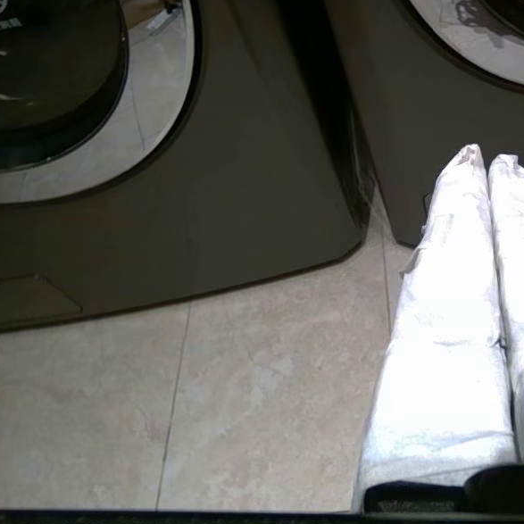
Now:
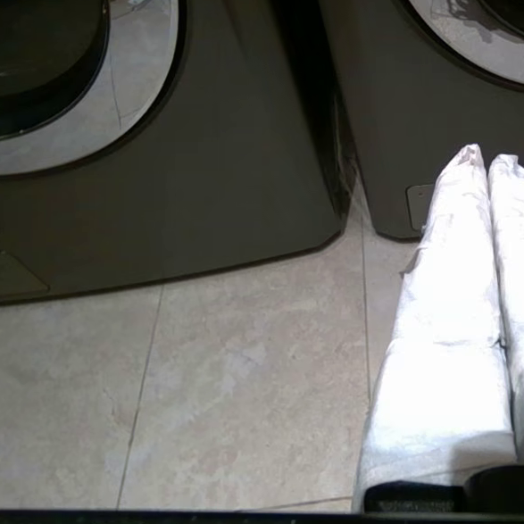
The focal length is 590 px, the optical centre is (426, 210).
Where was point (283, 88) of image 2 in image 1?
[298, 104]
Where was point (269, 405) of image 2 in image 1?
[297, 417]
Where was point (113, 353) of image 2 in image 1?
[145, 371]
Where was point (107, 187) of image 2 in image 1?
[133, 209]
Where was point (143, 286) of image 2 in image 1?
[171, 304]
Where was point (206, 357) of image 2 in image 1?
[235, 371]
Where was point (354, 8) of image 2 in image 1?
[364, 22]
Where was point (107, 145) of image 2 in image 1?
[131, 168]
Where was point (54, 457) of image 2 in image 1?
[92, 474]
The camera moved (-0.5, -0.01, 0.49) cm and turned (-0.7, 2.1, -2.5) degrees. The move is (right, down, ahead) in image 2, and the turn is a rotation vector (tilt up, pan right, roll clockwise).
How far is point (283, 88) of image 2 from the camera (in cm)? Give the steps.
In image 1: (298, 104)
Lens distortion: small
With the camera's turn undone = (298, 104) rotated by (0.7, -2.1, 2.5) degrees = (280, 90)
Parallax in x = 280 − 283 = -3 px, too small to triangulate
Depth ≈ 75.4 cm
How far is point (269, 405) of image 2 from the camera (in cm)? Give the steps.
In image 1: (297, 417)
Lens distortion: small
With the camera's turn undone = (297, 417) rotated by (0.7, -2.1, 2.5) degrees = (266, 404)
Parallax in x = 266 − 269 = -3 px, too small to triangulate
Depth ≈ 86.1 cm
